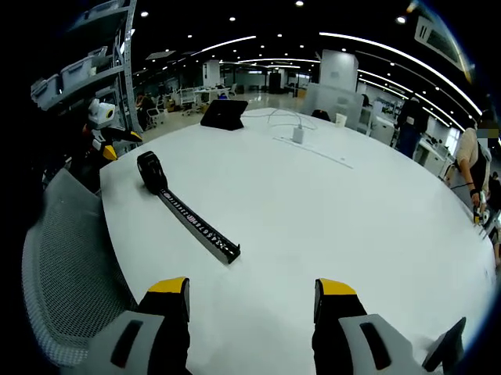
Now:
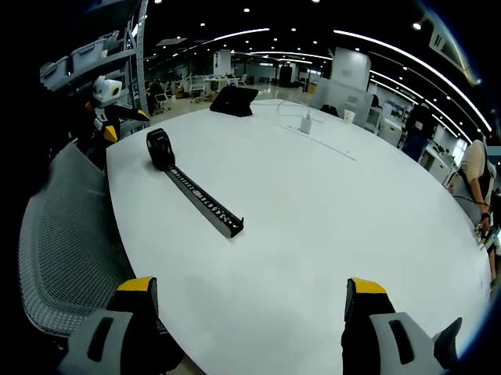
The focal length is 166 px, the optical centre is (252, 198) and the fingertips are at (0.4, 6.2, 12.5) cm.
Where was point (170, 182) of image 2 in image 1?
[164, 207]
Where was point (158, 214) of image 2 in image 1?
[154, 242]
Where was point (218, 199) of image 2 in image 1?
[212, 225]
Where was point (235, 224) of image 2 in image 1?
[232, 250]
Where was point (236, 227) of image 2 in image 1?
[233, 254]
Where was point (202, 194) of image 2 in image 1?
[196, 220]
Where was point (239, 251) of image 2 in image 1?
[237, 275]
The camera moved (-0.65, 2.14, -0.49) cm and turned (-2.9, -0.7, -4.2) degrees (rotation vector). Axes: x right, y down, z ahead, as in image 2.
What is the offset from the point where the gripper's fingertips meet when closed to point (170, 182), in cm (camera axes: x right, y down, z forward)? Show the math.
In image 1: (164, 207)
Lens distortion: too large to triangulate
Depth ~ 29.6 cm
Right of the camera ~ -16.0 cm
Down from the camera ~ -3.1 cm
From the fingertips = (right, down, depth) - fingertips = (-16.0, -3.1, 29.6) - (0.4, 6.2, 12.5) = (-16.4, -9.3, 17.1) cm
If I closed now, would that point be between the fingertips? no
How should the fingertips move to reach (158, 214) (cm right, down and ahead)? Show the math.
In image 1: (154, 242)
Lens distortion: too large to triangulate
Depth ~ 23.8 cm
Right of the camera ~ -15.2 cm
Down from the camera ~ 2.6 cm
From the fingertips = (right, down, depth) - fingertips = (-15.2, 2.6, 23.8) - (0.4, 6.2, 12.5) = (-15.6, -3.6, 11.3) cm
If I closed now, would that point be between the fingertips? no
